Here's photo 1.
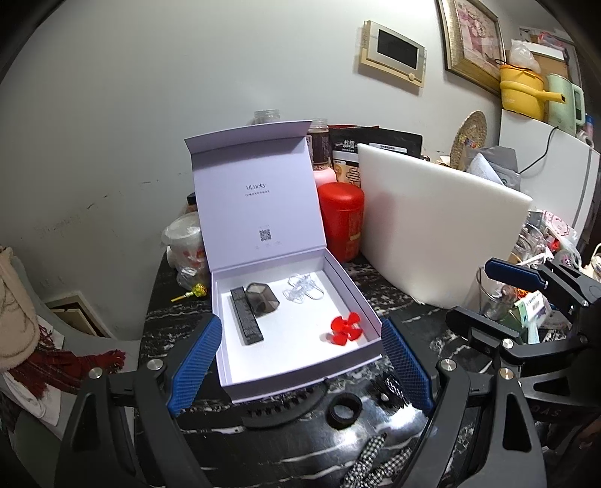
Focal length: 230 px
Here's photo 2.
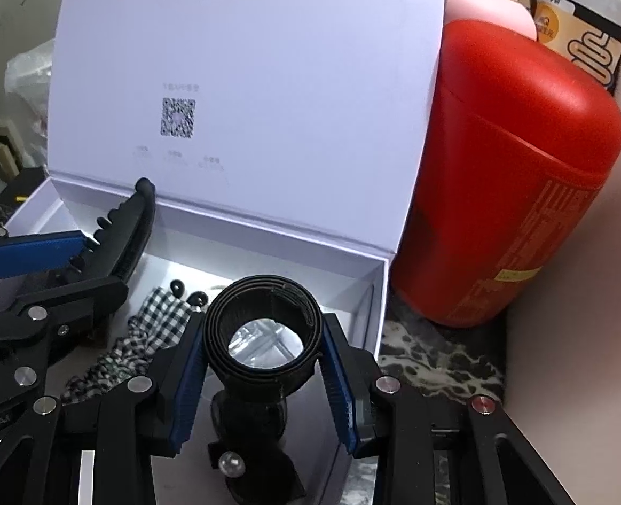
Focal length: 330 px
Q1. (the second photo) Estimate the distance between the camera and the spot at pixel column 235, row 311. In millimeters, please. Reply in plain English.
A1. That's 114 millimetres.

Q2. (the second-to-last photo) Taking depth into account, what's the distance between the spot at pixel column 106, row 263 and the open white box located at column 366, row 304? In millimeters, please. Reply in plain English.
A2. Straight line: 739 millimetres.

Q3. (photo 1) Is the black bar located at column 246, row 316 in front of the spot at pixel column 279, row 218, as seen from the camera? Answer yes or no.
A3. Yes

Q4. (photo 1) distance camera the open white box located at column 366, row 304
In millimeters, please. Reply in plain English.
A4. I'd say 323 millimetres.

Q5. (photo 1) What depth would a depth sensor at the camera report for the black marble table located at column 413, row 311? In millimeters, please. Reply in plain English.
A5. The black marble table located at column 413, row 311 sits about 368 millimetres away.

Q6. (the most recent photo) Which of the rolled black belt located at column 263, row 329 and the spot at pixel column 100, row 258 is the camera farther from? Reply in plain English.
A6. The rolled black belt located at column 263, row 329, I'd say.

